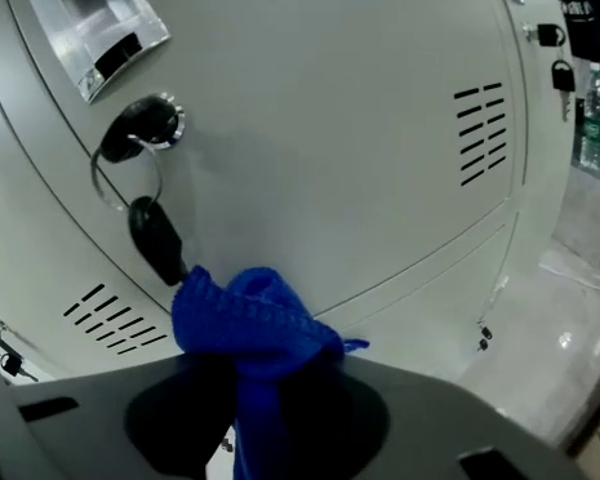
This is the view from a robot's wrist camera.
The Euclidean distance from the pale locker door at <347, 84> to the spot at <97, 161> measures 107 millimeters.
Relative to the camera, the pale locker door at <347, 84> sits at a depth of 70 millimeters.
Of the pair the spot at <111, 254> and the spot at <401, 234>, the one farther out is the spot at <401, 234>.
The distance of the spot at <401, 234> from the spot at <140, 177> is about 140 millimeters.
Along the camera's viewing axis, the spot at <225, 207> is 79 millimeters out.
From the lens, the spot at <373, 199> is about 99 millimeters away.
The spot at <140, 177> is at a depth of 61 millimeters.
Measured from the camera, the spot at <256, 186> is 79 millimeters away.
